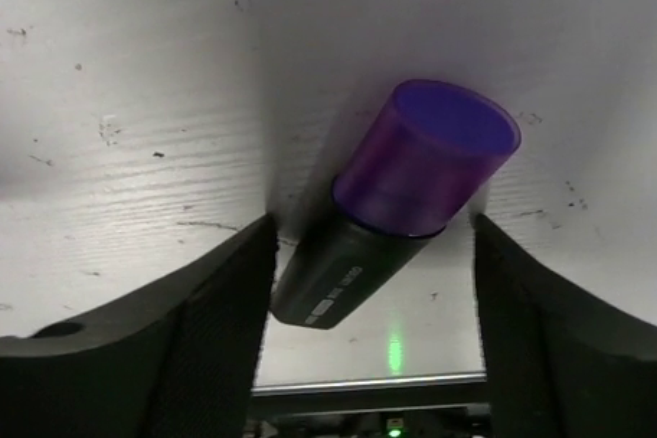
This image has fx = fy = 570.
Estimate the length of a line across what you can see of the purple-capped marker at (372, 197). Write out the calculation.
True size ≈ 2.5 cm
Edges: (343, 170), (424, 245)
Apparent size = sqrt((424 - 343)^2 + (245 - 170)^2) = 110 px
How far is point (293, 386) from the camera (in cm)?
27.5
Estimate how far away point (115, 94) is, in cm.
10.9
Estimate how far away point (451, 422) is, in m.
0.270
